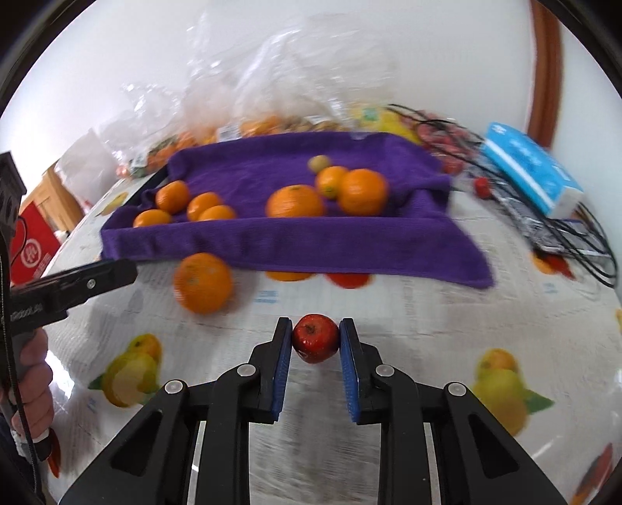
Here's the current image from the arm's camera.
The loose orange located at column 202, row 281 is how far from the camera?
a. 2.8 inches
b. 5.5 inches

b.

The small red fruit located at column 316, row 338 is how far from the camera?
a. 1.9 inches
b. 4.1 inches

b.

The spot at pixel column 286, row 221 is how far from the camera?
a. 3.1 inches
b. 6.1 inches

b.

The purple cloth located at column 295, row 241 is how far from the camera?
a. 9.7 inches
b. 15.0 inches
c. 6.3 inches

c.

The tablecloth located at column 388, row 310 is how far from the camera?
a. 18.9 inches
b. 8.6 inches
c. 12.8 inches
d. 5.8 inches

d.

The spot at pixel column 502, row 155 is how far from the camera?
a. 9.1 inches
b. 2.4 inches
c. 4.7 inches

a.

